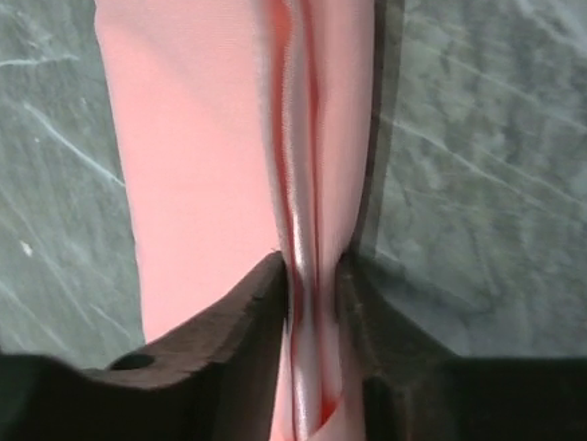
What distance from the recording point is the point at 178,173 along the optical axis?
168 mm

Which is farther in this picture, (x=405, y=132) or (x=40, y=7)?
(x=40, y=7)

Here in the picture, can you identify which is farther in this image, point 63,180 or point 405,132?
point 63,180

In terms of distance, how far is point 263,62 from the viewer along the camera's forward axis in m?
0.13

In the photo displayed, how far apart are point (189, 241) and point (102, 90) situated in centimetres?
6.5

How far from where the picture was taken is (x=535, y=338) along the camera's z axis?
12.4cm

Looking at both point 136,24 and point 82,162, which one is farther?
point 82,162

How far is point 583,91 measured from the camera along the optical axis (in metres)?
0.10

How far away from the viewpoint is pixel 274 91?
0.13m

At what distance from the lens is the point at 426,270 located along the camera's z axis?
0.444 feet

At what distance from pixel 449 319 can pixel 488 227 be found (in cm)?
2.9

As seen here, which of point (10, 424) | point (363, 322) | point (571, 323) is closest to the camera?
point (10, 424)

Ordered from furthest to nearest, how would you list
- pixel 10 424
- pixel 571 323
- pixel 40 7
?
pixel 40 7
pixel 571 323
pixel 10 424

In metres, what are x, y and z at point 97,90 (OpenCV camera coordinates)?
(-0.070, -0.047, 0.192)

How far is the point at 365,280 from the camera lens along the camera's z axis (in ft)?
0.40

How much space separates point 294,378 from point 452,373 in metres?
0.14

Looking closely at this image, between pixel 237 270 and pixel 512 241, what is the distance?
0.277ft

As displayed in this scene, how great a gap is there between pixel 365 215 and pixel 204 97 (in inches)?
2.23

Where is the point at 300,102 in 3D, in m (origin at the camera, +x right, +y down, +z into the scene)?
(0.002, -0.029, 0.129)

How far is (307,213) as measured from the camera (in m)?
0.14

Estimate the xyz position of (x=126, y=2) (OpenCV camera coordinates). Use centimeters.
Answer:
(-4.9, -6.5, 15.6)

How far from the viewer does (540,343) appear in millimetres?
123

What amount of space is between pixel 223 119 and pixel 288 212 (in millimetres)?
33
